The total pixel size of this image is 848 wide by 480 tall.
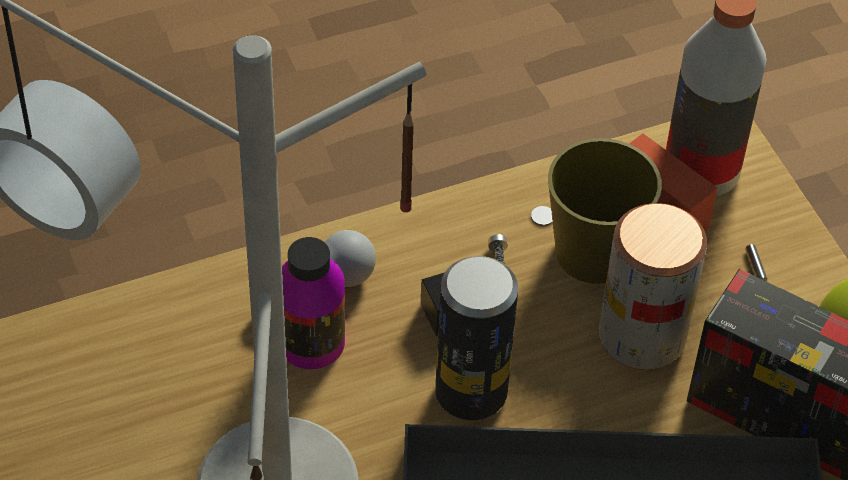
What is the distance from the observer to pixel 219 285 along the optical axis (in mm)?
1524

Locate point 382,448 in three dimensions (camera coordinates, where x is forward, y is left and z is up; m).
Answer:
(1.436, 0.030, -0.150)

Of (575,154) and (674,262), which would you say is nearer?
(674,262)

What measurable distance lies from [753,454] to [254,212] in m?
0.461

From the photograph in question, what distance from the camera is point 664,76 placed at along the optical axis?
105.49 inches

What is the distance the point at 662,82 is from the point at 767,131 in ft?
0.514

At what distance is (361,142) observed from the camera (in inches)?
102.04

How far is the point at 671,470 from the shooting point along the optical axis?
1427 mm

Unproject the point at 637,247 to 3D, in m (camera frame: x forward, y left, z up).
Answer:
(1.402, -0.150, -0.005)

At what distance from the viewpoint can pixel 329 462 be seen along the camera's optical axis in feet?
4.630

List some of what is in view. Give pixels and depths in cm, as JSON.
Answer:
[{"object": "can", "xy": [651, 285], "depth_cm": 140.1}, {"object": "cup", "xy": [598, 195], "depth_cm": 154.7}]

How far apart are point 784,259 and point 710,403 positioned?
0.162 meters

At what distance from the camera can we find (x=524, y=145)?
2.596 metres

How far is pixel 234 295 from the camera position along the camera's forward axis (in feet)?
4.983

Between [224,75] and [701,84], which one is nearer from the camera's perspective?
[701,84]

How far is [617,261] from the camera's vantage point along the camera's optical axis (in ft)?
4.629

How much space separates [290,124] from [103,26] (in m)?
0.312

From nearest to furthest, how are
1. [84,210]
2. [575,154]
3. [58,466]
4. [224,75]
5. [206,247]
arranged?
[84,210] → [58,466] → [575,154] → [206,247] → [224,75]
